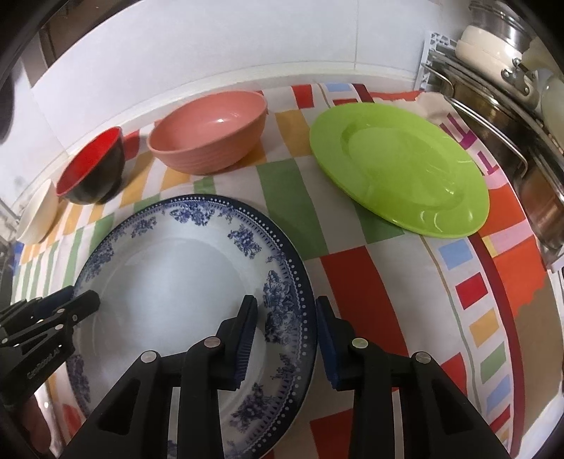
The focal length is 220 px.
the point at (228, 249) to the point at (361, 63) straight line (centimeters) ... 37
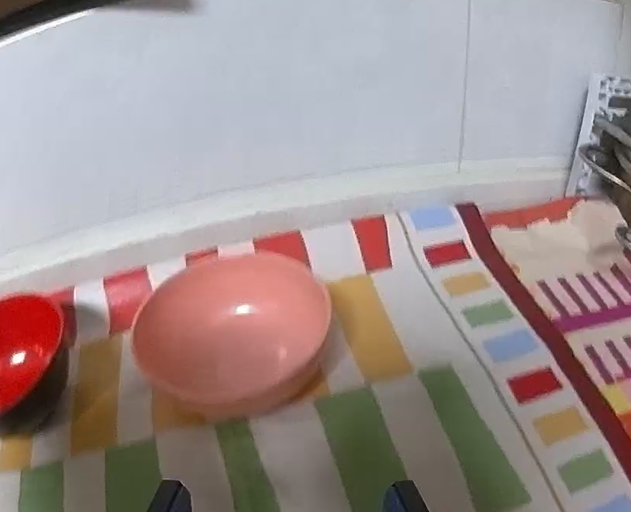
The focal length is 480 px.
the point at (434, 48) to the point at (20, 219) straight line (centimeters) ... 38
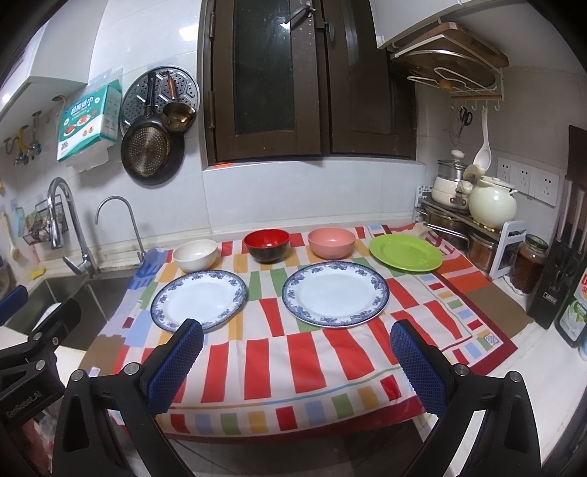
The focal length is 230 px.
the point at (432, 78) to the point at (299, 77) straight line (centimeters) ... 39
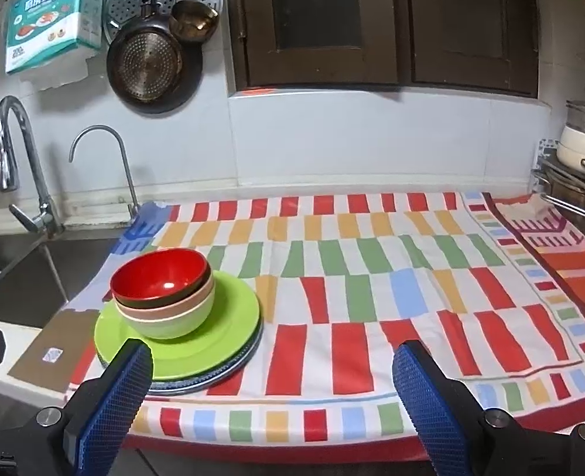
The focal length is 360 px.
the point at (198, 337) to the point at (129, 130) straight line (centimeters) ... 57
